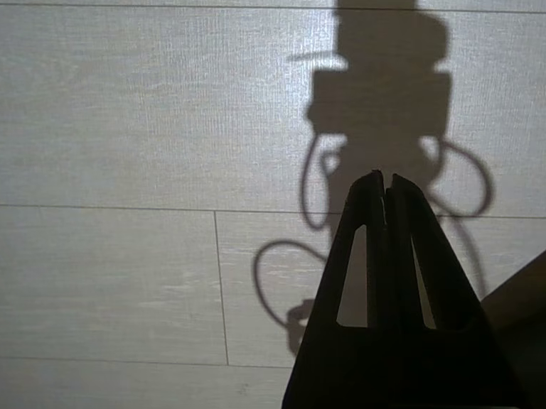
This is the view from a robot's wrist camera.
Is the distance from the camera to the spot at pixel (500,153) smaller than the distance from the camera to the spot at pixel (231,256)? yes
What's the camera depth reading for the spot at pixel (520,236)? The spot at pixel (520,236) has a depth from the camera of 0.45 m.
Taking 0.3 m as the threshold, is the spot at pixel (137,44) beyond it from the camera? yes
